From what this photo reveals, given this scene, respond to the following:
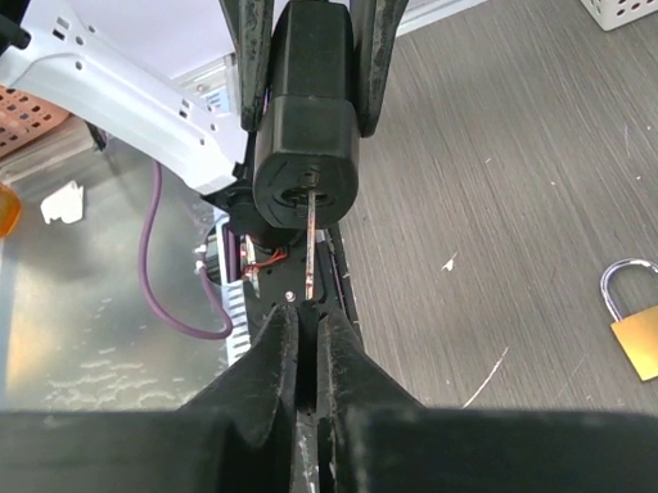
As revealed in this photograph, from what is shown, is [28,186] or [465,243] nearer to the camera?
[465,243]

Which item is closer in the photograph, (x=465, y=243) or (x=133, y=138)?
(x=133, y=138)

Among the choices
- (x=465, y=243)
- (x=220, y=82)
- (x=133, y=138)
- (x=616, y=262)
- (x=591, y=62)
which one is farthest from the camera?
(x=220, y=82)

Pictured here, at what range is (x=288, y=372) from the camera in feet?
0.314

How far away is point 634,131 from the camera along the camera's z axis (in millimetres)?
536

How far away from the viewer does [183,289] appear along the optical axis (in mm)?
634

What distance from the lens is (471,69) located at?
2.083 ft

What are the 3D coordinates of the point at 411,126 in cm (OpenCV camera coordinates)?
(9.3, -13.5, 62.9)

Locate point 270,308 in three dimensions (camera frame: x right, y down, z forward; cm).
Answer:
(-6.1, 6.5, 58.0)

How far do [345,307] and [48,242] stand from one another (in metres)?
0.442

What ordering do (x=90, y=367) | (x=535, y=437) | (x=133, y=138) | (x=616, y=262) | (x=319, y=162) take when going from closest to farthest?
(x=535, y=437) < (x=319, y=162) < (x=133, y=138) < (x=616, y=262) < (x=90, y=367)

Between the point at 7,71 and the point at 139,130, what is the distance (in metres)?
0.100

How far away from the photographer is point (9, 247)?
0.768 meters

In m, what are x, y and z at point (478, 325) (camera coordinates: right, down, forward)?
(0.136, 0.072, 0.507)

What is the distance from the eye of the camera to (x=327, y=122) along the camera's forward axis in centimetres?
13.8

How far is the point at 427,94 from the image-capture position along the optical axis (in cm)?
64.1

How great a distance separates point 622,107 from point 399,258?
0.265 meters

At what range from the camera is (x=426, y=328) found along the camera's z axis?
0.523 meters

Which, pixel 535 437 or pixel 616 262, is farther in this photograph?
pixel 616 262

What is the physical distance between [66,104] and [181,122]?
0.085 m

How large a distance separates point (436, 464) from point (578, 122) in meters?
0.597

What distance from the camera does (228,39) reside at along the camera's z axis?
2.527ft

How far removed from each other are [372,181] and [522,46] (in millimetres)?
227
